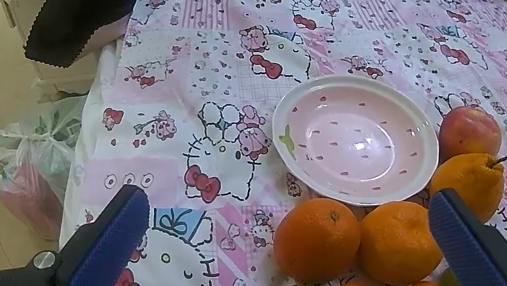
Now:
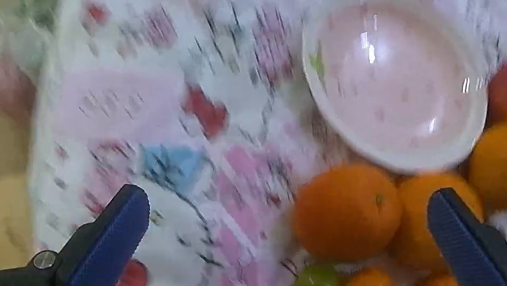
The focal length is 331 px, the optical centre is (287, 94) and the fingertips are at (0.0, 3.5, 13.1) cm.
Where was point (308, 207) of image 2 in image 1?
[284, 234]
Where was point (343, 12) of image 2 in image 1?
[306, 98]
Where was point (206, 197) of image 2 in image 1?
[206, 243]
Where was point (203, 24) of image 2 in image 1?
[196, 121]
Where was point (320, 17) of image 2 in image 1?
[287, 104]
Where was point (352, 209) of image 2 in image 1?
[323, 229]
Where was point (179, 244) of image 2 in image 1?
[184, 278]
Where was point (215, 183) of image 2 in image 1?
[213, 232]
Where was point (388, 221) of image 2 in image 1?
[358, 240]
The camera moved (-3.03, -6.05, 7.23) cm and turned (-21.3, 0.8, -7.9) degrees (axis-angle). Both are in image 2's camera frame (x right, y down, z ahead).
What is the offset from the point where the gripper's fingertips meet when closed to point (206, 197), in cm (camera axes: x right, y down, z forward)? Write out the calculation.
Match in image 1: (206, 243)
Lens distortion: too large to triangulate
Depth ≈ 22.5 cm
Right of the camera ≈ -5.8 cm
Down from the camera ≈ 7.4 cm
Offset = (right, down, depth) - fingertips = (-5.8, 7.4, 22.5) - (0.0, 3.5, 13.1) = (-5.8, 3.9, 9.4) cm
Between the fingers? no
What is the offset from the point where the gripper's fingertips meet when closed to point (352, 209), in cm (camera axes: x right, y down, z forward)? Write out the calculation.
Match in image 1: (323, 229)
Lens distortion: small
Corrected for the turn = (323, 229) rotated by (21.3, -0.8, 7.9) degrees = (306, 102)
Disparity in y = 102 - 209 = -107 px
Pixels from centre = 102 - 94 = 8 px
Depth = (focal length × move down - pixels from centre × move ahead) / disparity = (331 × (-6.05) - 8 × 7.23) / (-107) = (-2002.55 - 57.84) / (-107) = -2060.39 / (-107) = 19.3 cm
Right of the camera ≈ 4.0 cm
Down from the camera ≈ 7.1 cm
Offset = (right, down, depth) - fingertips = (4.0, 7.1, 19.3) - (0.0, 3.5, 13.1) = (4.0, 3.6, 6.2) cm
Between the fingers? no
